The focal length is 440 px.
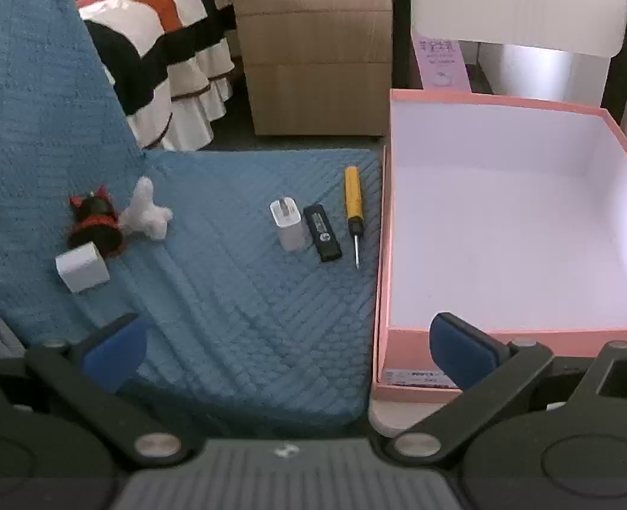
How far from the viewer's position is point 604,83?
0.50 metres

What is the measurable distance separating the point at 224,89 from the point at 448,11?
0.80 metres

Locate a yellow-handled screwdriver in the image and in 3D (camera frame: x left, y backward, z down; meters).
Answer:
[354,211], at (-0.048, -0.515, -0.050)

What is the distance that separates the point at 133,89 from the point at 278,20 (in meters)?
0.49

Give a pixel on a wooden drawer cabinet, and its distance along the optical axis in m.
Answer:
[317, 40], 1.022 m

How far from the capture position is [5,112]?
0.38 meters

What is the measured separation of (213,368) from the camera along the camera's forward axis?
16.48 inches

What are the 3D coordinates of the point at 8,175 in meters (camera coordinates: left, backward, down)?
(0.337, -0.399, -0.081)

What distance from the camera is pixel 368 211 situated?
532mm

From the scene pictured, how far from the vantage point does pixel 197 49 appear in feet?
3.03

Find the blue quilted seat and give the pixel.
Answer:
[234,309]

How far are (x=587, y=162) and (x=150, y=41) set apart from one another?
0.78m

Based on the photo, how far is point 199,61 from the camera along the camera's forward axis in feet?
3.12

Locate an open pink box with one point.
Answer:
(538, 329)

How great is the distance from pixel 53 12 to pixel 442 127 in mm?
525

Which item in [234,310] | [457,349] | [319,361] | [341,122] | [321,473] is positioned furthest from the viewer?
[341,122]

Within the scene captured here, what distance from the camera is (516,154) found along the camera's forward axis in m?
0.55

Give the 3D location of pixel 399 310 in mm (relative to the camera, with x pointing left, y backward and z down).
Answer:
(-88, -446, 57)

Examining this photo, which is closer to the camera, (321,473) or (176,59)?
(321,473)

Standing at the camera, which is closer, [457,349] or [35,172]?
[457,349]

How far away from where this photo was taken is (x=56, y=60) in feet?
1.46

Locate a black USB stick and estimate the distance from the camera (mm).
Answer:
[321, 234], 508 mm

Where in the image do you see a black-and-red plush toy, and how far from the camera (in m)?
[95, 224], 0.480 m
